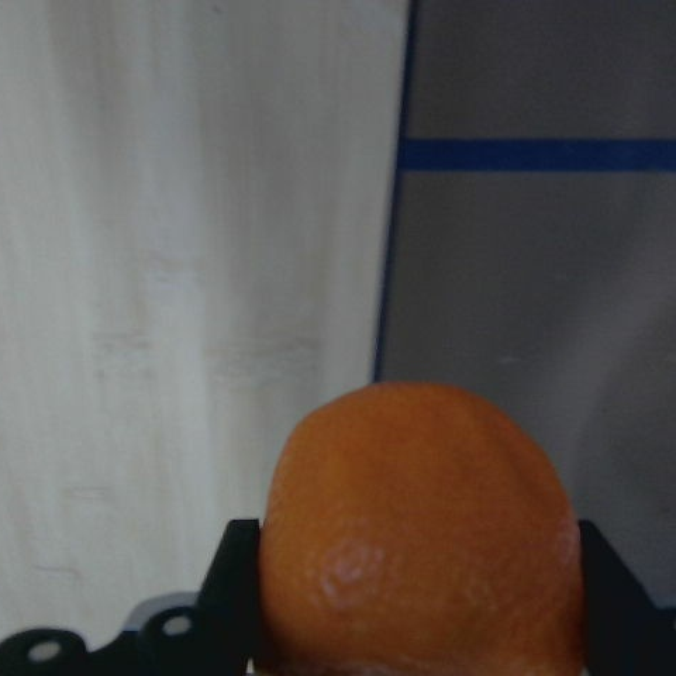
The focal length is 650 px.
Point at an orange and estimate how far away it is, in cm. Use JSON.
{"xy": [420, 542], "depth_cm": 11.8}
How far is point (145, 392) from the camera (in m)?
0.22
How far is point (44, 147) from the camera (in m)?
0.18
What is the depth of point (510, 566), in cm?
11.8
